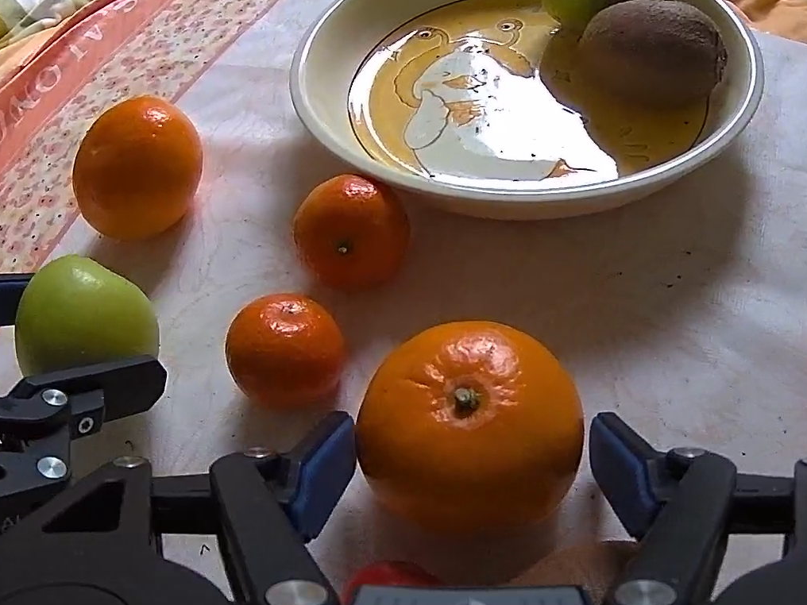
(1) What's the distance to the green round fruit at (78, 317) from the camera position?
1. 0.279 m
2. 0.514 m
3. 0.151 m
4. 0.947 m
Solution: 3
(2) Width across the orange at (470, 418), please.
1. 0.091 m
2. 0.166 m
3. 0.304 m
4. 0.050 m
Solution: 4
(3) Tell me which of the kiwi at (651, 52) and the orange at (470, 418) sits nearer to the lens.
1. the orange
2. the kiwi
Solution: 1
